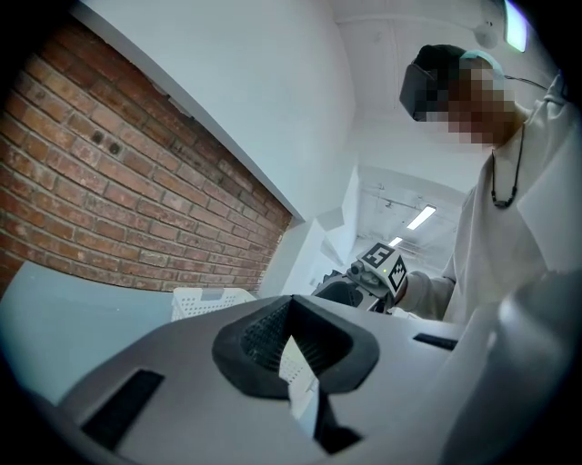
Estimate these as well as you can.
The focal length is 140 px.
<question>what's the gap in depth from pixel <245, 202> to pixel <266, 262>
(1) 215 mm
(2) 140 mm
(3) 332 mm</question>
<answer>(3) 332 mm</answer>
<question>Along the viewing direction, how far away is pixel <339, 163>?
(1) 8818 mm
(2) 2215 mm
(3) 1110 mm
(4) 4419 mm</question>
<answer>(3) 1110 mm</answer>
<question>Pixel <414, 207> vs pixel <249, 263>: how much deeper into the scene is the first?
(1) 1627 mm
(2) 924 mm
(3) 2864 mm
(4) 525 mm</question>
<answer>(1) 1627 mm</answer>
<question>Out of pixel <214, 203> and pixel <265, 269>, which is closer in?
(1) pixel <265, 269>
(2) pixel <214, 203></question>
<answer>(2) pixel <214, 203></answer>
